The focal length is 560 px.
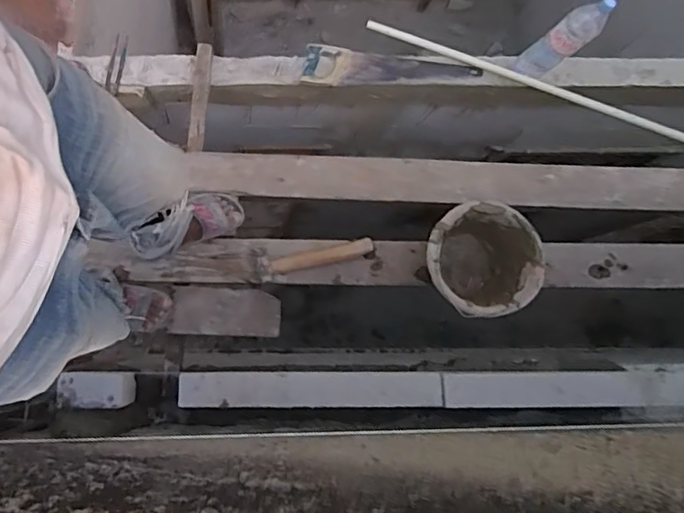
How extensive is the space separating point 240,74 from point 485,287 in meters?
0.91

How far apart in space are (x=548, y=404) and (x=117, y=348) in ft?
3.35

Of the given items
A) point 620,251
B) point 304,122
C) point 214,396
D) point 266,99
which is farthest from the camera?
point 304,122

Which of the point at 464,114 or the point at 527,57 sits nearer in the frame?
the point at 527,57

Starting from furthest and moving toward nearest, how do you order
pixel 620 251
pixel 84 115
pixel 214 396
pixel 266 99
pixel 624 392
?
pixel 266 99, pixel 620 251, pixel 624 392, pixel 214 396, pixel 84 115

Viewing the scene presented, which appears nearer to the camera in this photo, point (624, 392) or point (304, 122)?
point (624, 392)

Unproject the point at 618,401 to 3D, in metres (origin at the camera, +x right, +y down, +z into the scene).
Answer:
(0.622, 0.334, 1.453)

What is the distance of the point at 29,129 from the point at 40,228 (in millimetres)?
83

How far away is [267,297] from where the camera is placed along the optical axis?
1.43 metres

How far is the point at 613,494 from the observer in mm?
863

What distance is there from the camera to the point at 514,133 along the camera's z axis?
2.21 m

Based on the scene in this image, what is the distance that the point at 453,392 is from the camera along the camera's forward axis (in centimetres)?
141.1

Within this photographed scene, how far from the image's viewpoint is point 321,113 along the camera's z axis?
193.7 centimetres

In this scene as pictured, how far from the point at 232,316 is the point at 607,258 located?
0.98 m

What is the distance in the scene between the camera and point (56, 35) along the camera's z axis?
22.97 inches

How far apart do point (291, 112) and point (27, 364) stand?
1.53 metres

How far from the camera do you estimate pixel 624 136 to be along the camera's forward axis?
2.29 metres

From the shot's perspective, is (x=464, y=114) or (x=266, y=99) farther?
(x=464, y=114)

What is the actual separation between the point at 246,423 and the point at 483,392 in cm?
58.6

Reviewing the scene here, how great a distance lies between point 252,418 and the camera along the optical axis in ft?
4.82

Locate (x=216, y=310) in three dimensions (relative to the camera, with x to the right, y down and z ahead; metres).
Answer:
(-0.323, 0.137, 1.401)

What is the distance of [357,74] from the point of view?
169.4 centimetres

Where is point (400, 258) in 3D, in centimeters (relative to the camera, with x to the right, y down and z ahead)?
(13.8, 0.4, 147.8)
